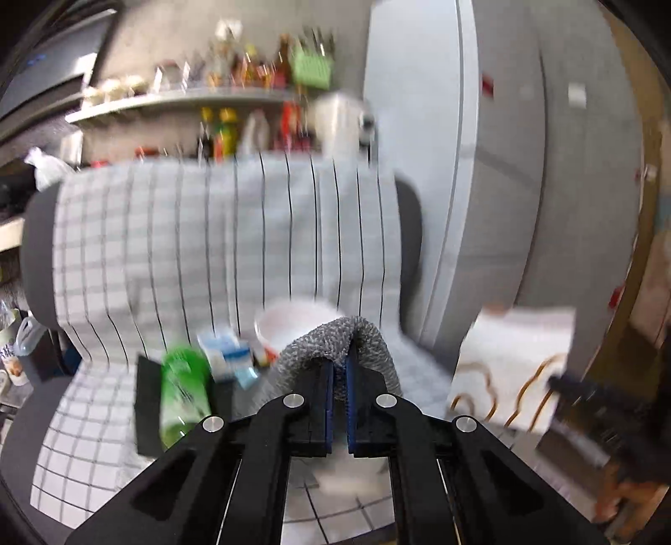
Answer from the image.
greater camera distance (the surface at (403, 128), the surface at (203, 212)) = surface at (403, 128)
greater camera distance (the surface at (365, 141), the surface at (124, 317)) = surface at (365, 141)
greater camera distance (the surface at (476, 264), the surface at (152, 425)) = surface at (476, 264)
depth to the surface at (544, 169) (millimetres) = 704
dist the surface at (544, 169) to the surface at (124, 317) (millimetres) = 1330
